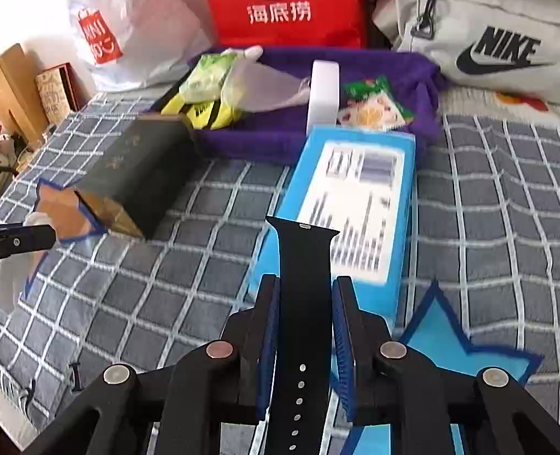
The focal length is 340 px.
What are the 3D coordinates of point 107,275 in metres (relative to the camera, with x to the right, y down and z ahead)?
(-0.164, 0.048, 0.289)

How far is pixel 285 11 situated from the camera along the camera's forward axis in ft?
1.30

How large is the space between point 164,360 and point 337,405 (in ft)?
0.43

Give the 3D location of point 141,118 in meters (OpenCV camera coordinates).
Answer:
(-0.155, -0.117, 0.336)

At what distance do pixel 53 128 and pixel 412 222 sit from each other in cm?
82.4

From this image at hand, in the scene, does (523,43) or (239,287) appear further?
(523,43)

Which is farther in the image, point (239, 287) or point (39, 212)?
point (39, 212)

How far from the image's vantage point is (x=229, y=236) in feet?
0.96

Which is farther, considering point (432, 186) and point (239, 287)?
point (432, 186)

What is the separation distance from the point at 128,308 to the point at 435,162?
318 mm

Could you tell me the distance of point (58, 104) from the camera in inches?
30.42

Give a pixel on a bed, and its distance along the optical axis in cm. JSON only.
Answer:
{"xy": [545, 221], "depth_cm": 23.6}

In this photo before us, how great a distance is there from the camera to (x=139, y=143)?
303 mm

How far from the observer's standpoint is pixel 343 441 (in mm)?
180

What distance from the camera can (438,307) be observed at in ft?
0.73

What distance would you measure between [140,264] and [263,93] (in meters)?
0.23

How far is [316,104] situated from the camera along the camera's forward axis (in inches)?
12.30

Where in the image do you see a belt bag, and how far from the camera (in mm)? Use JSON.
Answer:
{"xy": [501, 35], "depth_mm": 301}

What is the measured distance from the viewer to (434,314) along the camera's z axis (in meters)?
0.22
